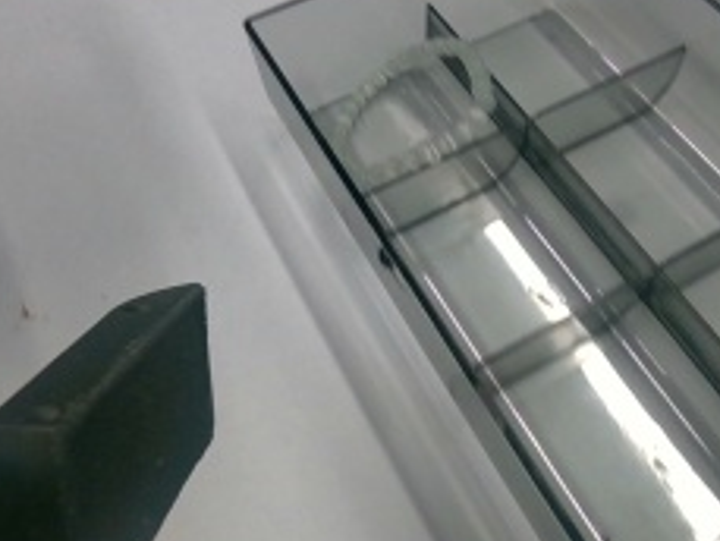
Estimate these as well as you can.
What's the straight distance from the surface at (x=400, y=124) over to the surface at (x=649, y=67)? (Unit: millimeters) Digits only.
81
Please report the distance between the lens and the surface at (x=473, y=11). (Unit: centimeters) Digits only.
23.8
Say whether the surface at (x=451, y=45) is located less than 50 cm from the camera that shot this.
yes
